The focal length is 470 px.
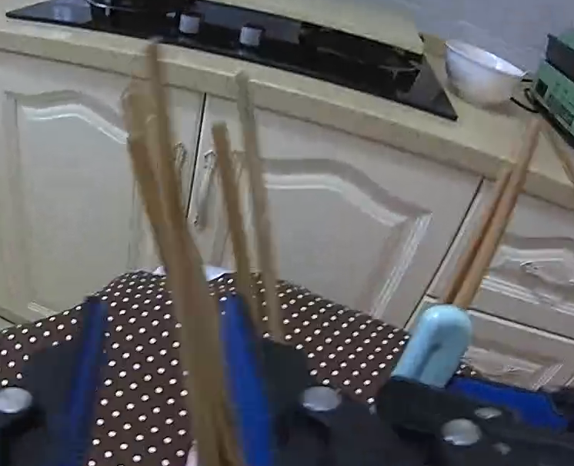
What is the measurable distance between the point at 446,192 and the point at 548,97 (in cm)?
42.7

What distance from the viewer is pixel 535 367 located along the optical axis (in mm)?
809

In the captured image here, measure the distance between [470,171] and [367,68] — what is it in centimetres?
26.1

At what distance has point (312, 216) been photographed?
71.1 centimetres

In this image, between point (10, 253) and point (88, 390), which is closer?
point (88, 390)

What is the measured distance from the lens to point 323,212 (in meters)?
0.704

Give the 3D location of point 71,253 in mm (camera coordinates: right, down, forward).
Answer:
(-418, 45, 863)

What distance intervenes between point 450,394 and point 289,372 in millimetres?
67

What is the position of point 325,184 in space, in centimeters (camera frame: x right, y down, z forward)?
(5.7, -6.7, 67.8)

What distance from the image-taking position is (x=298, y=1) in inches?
30.22

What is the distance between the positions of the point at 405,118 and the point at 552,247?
0.320m

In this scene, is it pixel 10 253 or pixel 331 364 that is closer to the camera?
pixel 331 364

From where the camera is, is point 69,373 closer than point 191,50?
Yes

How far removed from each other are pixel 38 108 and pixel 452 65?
0.713 m

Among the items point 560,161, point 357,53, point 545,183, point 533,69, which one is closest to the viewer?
point 545,183

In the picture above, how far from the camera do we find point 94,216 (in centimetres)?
79.6

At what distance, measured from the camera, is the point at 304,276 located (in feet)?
2.551

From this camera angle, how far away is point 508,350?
796 mm

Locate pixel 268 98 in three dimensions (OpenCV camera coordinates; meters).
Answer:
(-0.021, -0.178, 0.613)

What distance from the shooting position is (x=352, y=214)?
697 millimetres

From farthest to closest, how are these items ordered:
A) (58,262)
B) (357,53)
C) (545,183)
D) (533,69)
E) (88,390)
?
(533,69) → (58,262) → (357,53) → (545,183) → (88,390)

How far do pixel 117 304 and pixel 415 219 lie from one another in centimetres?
46.8

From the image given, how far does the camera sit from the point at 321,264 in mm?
758
